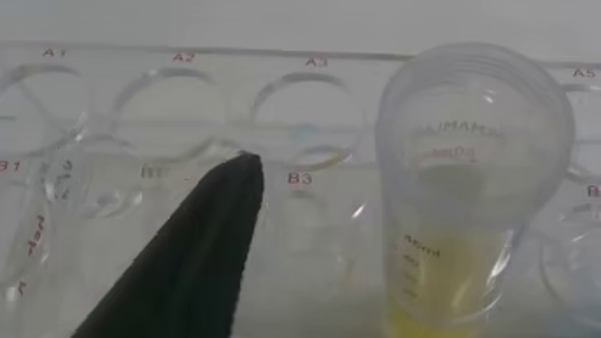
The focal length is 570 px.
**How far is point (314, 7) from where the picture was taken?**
about 26.8 cm

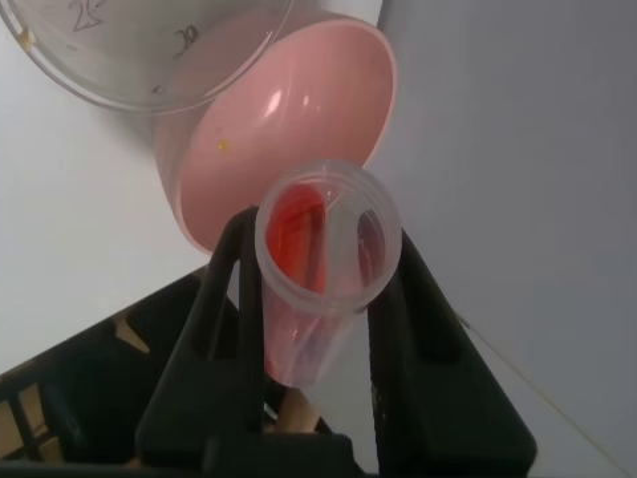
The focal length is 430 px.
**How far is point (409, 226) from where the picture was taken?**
about 40.3 cm

